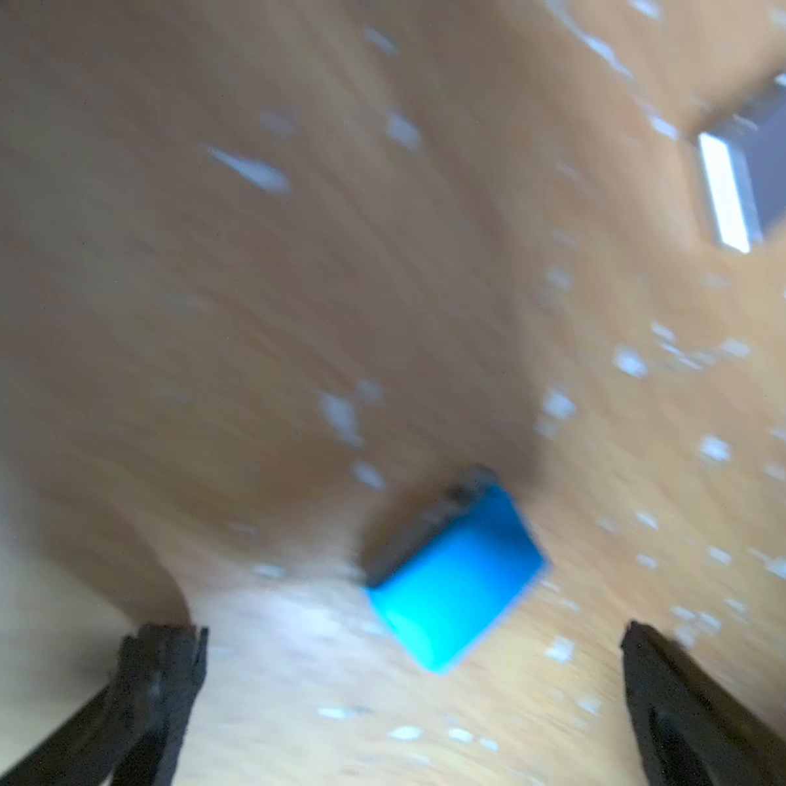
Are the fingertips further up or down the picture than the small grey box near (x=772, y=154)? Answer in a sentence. The fingertips are further down in the picture.
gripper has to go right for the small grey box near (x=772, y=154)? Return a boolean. True
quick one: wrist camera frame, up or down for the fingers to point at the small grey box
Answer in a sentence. The gripper, to aim squarely at the small grey box, must move in the image up.
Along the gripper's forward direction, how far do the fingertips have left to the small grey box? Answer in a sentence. The along-axis distance from the fingertips to the small grey box works out to 6.3 cm.
